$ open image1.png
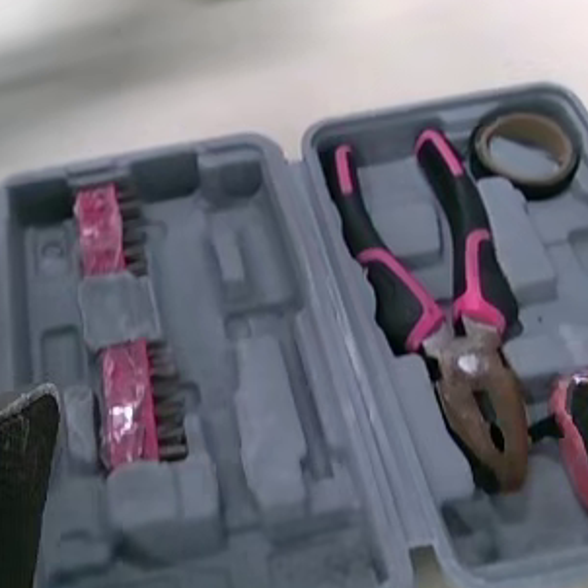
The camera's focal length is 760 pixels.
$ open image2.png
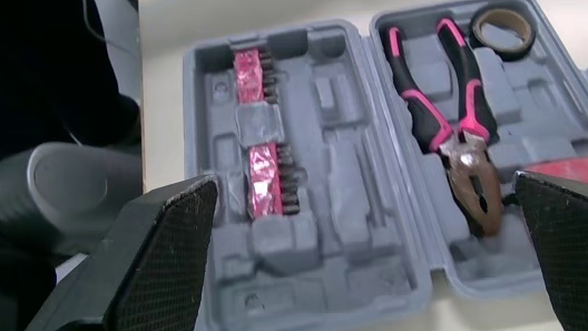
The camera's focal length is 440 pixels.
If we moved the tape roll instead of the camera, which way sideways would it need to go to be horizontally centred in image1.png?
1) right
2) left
2)
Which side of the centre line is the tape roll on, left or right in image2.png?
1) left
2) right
2)
